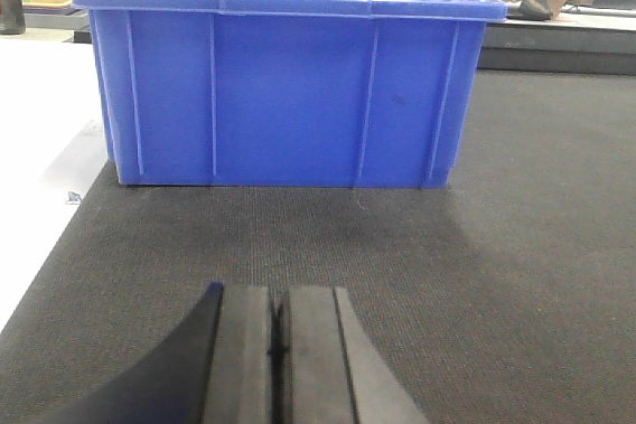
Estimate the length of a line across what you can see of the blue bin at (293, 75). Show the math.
Physical size ~ 31.7 cm
Opposite edges: (98, 73), (473, 77)
Size in the image = sqrt((473 - 98)**2 + (77 - 73)**2) = 375 px
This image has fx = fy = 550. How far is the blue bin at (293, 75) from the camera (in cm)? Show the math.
Distance = focal length * physical size / size in the image = 550 * 31.7 / 375 = 46.5 cm
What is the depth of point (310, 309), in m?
0.106
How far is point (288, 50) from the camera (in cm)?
45.1
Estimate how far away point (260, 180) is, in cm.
51.0
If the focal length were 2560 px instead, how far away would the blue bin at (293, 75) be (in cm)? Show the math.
Distance = focal length * physical size / size in the image = 2560 * 31.7 / 375 = 216.4 cm
